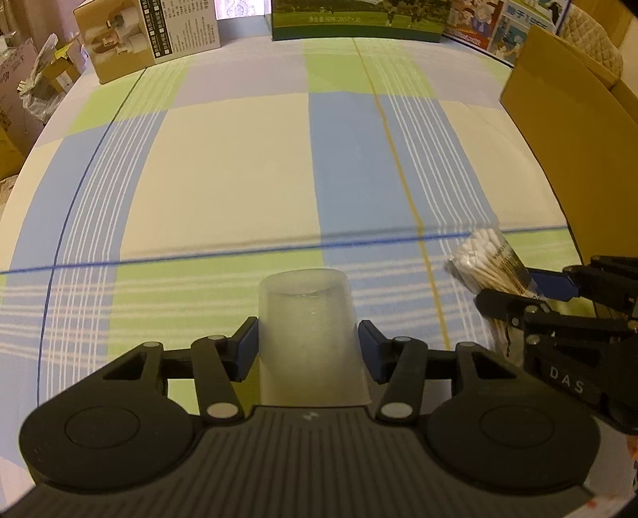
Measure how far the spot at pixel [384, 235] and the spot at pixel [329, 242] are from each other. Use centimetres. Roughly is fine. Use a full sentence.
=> The spot at pixel [329, 242] lies at a distance from the spot at pixel [384, 235] of about 4 cm.
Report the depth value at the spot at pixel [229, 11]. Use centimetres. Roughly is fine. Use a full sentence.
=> The distance between the lens and the spot at pixel [229, 11] is 37 cm.
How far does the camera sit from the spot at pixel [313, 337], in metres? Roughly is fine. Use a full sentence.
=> Measured from the camera, the spot at pixel [313, 337] is 0.13 m away.
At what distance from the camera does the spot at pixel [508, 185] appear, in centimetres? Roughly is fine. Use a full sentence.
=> The spot at pixel [508, 185] lies at roughly 23 cm from the camera.
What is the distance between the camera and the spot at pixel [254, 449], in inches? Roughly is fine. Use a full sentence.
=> The spot at pixel [254, 449] has a depth from the camera of 2 in.
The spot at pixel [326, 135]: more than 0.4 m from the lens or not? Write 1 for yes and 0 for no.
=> 0
